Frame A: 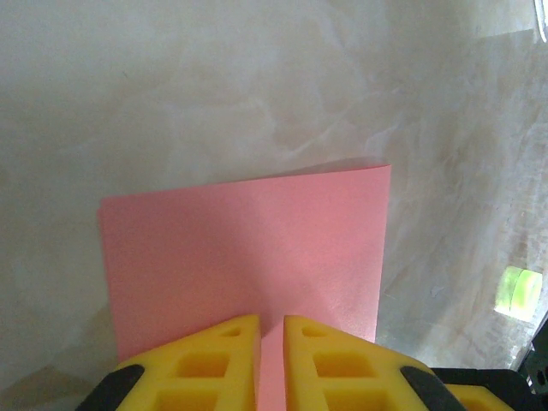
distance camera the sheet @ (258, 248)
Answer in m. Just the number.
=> 0.090
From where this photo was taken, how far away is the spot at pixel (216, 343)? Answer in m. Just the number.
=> 0.074
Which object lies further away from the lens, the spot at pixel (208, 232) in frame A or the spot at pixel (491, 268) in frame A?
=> spot at pixel (491, 268) in frame A
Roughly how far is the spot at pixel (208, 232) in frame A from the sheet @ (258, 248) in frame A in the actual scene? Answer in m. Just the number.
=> 0.016
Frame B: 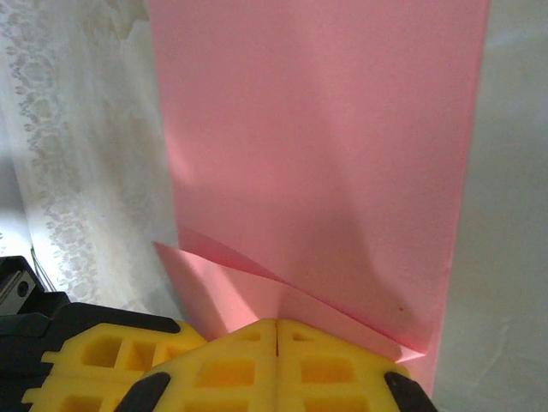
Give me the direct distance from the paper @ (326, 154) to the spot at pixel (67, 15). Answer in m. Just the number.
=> 0.181
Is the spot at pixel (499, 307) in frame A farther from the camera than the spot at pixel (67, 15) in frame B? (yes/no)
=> yes
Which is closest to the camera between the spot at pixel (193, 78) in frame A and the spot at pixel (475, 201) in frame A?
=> spot at pixel (193, 78) in frame A
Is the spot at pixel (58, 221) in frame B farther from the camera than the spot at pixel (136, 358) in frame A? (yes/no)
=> yes
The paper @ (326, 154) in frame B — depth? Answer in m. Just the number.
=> 0.069
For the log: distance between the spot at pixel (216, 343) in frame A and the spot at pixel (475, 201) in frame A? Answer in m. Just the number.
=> 0.179
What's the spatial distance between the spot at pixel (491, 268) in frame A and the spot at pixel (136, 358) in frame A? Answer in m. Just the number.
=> 0.255
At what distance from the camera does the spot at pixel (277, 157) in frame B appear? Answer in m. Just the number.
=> 0.079
